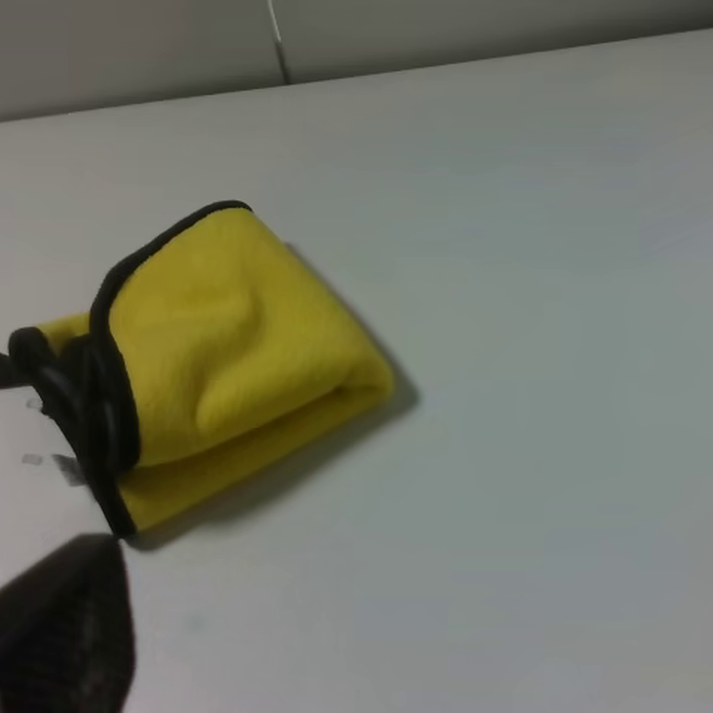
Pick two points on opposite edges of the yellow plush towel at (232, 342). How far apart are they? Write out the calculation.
Physical size ≈ 14.4 cm
Opposite edges: (71, 447), (324, 283)
Apparent size = √((324 − 71)² + (447 − 283)²) = 302 px
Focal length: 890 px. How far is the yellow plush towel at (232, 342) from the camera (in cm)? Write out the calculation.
Distance from the camera = focal length × physical size / apparent size = 890 × 14.4 / 302 = 42.4 cm
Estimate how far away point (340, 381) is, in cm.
42.4
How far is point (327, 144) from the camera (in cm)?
59.2
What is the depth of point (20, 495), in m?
0.441
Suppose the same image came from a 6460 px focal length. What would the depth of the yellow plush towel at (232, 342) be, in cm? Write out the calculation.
Distance from the camera = focal length × physical size / apparent size = 6460 × 14.4 / 302 = 308.0 cm
